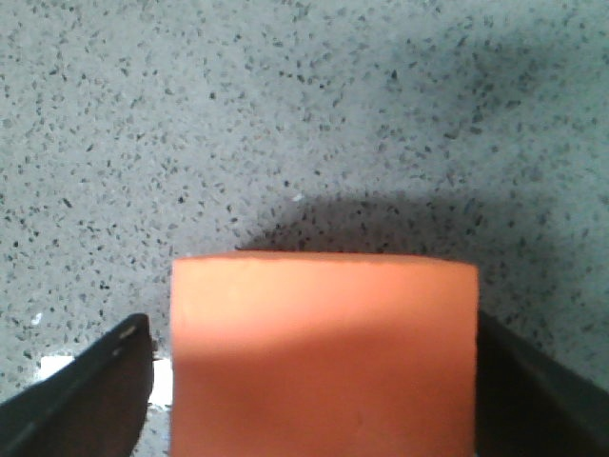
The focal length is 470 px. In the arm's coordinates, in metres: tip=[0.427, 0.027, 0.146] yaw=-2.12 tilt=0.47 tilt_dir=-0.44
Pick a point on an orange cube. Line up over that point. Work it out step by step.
Orange cube: at (324, 351)
Going straight down, the gripper lands at: (313, 346)
Error right in the picture ≈ 0.004 m
Error up in the picture ≈ 0.003 m
Picture right, in the arm's axes = (cos(yaw), sin(yaw)) = (cos(-2.12), sin(-2.12)) = (-0.522, -0.853)
Picture up, in the arm's axes = (-sin(yaw), cos(yaw)) = (0.853, -0.522)
Move = error right · picture right + error up · picture up = 0.004 · (-0.522, -0.853) + 0.003 · (0.853, -0.522) = (0.000, -0.005) m
Goal = tip + move = (0.427, 0.027) + (0.000, -0.005) = (0.427, 0.022) m
Distance to move = √(0.000² + (-0.005)²) = 0.005 m
Lined up before the move (within 0.02 m)? 0.005 < 0.02, so yes
